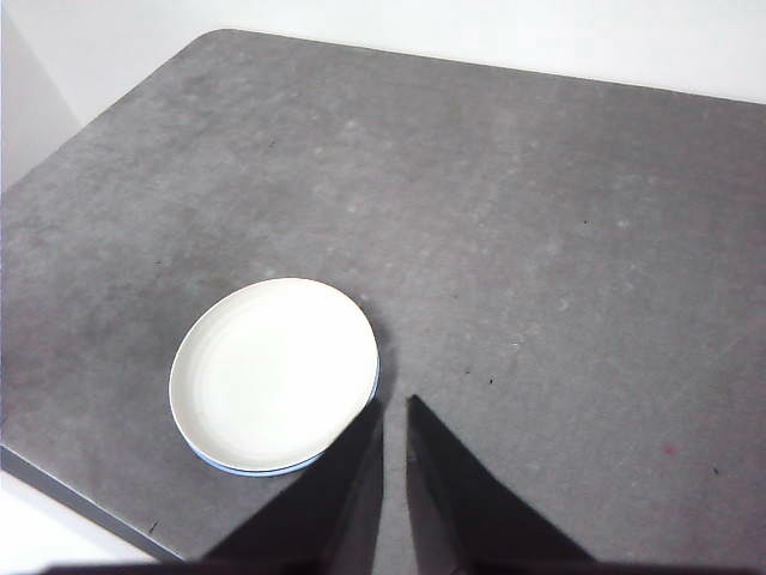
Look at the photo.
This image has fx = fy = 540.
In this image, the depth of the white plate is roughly 54.8cm.
